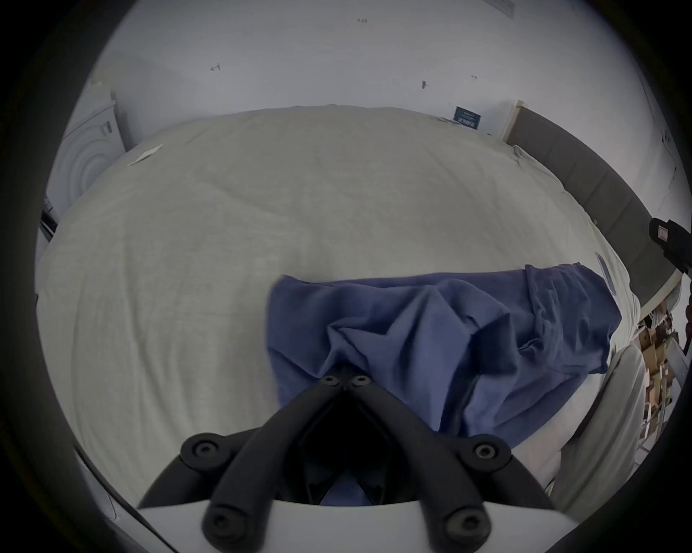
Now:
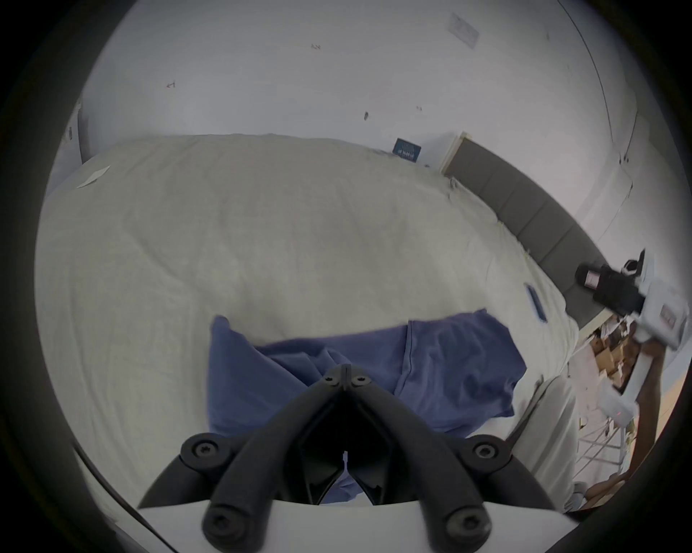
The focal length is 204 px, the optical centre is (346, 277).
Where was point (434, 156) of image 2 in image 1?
[493, 125]
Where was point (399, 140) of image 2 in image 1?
[458, 109]
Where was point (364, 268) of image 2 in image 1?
[473, 215]
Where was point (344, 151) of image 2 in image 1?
[410, 118]
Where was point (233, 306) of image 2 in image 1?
[357, 240]
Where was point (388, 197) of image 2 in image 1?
[468, 158]
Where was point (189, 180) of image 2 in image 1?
[265, 139]
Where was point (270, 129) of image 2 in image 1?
[328, 102]
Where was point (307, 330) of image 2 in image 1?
[442, 267]
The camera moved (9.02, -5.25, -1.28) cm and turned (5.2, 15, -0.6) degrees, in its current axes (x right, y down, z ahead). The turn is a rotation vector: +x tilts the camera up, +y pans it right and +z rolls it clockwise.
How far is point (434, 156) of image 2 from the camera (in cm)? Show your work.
Same point in image 1: (493, 125)
Lens distortion: too large to triangulate
Estimated depth ≈ 106.6 cm
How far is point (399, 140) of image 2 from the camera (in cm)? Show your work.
Same point in image 1: (458, 109)
Lens distortion: too large to triangulate
Estimated depth ≈ 95.7 cm
